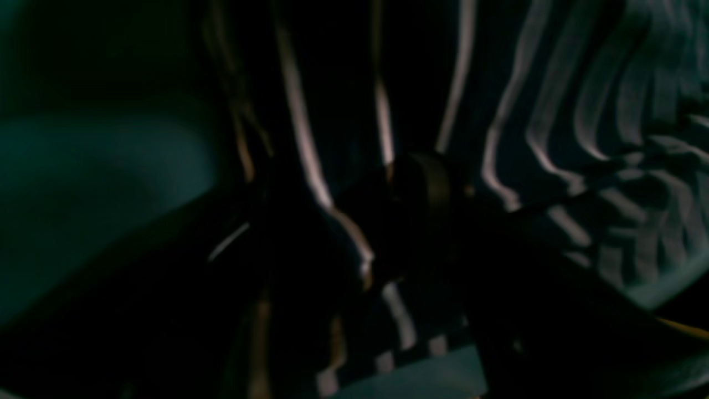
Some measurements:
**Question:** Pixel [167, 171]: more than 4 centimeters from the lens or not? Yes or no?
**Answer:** Yes.

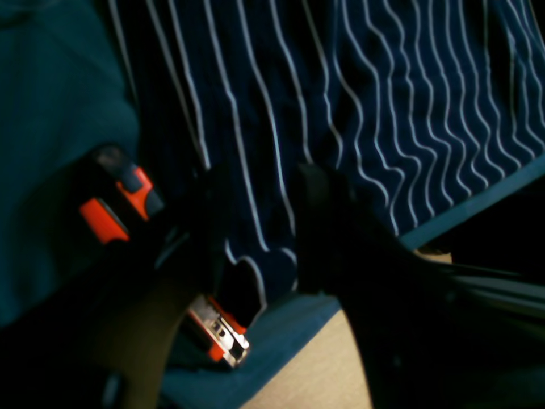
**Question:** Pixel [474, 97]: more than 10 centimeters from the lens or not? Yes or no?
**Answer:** Yes.

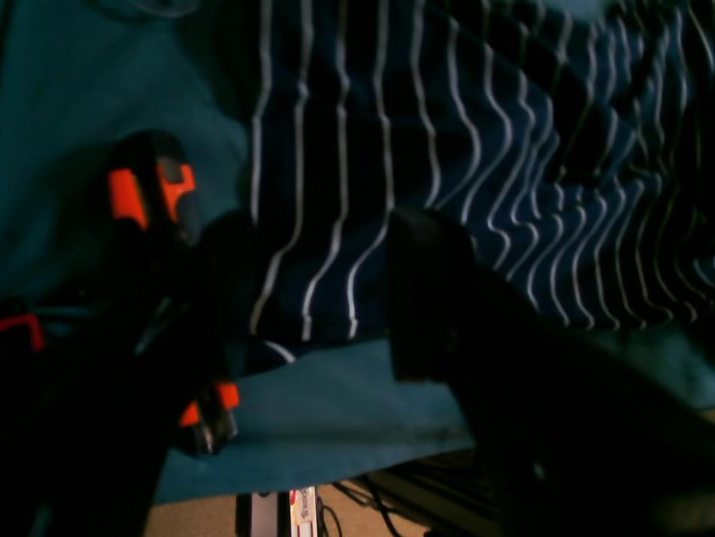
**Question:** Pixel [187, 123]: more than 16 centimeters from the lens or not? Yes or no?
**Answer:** Yes.

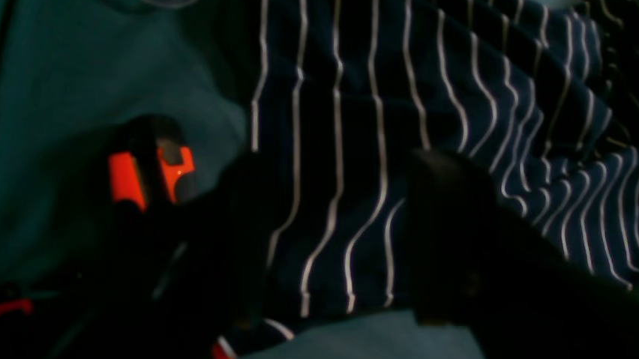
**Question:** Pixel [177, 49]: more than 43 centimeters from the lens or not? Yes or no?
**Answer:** No.

